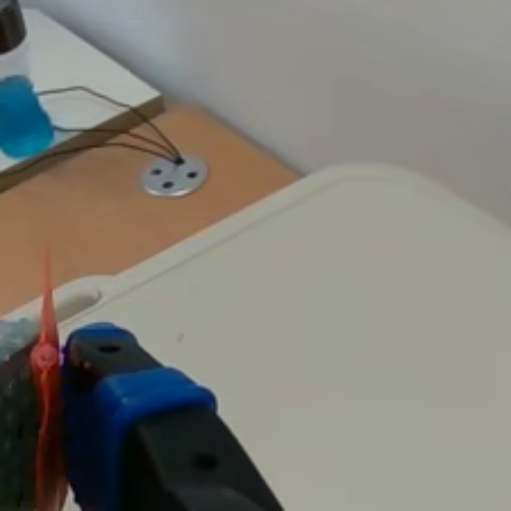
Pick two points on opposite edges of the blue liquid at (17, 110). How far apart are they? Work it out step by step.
Physical span ≈ 9.4 cm
Endpoints: (6, 78), (32, 155)
Span in the image = √((32 - 6)² + (155 - 78)²) = 81 px
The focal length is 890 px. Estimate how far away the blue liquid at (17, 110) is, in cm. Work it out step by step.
Depth = focal length × physical span / span in the image = 890 × 9.4 / 81 = 103.3 cm
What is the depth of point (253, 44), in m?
0.919
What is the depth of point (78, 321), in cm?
53.6
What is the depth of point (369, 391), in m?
0.463
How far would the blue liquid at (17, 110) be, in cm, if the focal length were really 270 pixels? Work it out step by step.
Depth = focal length × physical span / span in the image = 270 × 9.4 / 81 = 31.3 cm
